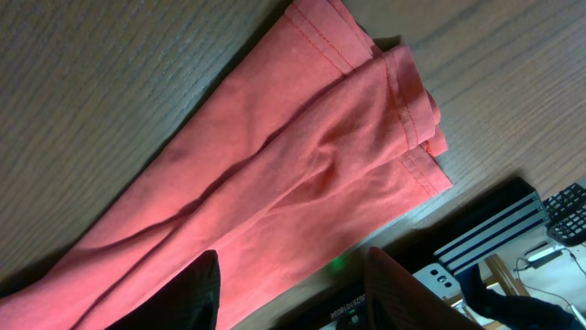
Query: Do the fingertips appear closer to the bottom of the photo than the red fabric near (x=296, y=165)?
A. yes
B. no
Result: A
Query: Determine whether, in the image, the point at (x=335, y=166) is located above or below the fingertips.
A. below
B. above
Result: B
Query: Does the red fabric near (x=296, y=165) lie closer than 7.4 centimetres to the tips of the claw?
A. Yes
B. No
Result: B
